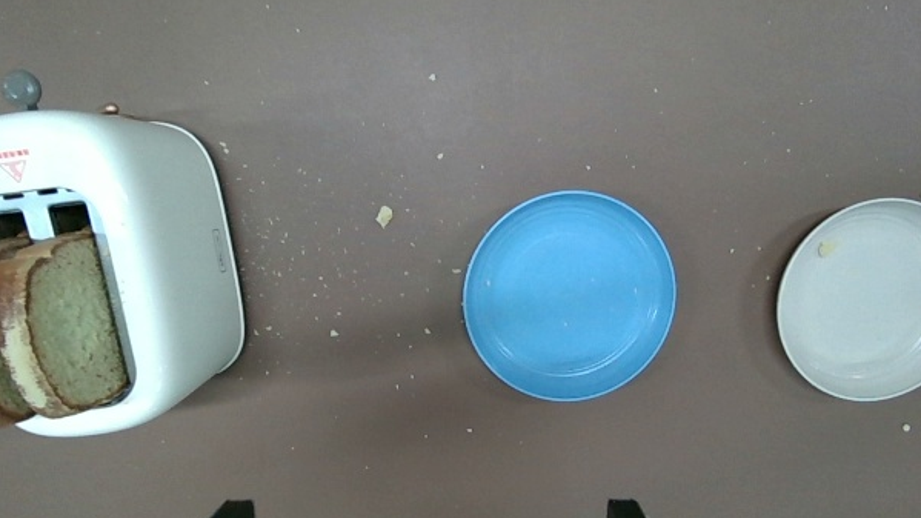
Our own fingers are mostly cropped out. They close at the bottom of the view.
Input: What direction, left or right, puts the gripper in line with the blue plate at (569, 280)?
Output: Right
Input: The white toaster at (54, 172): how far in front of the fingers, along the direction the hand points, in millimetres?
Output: 225 mm
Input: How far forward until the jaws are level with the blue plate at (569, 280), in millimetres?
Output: 405 mm
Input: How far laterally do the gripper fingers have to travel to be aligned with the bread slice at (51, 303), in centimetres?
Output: 23.6 cm to the left
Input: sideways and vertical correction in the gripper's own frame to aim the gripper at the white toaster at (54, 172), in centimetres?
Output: 25.8 cm to the left and 11.7 cm up
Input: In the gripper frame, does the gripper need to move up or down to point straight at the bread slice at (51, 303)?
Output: Up
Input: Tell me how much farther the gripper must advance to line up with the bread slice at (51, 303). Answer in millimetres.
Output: 185 mm
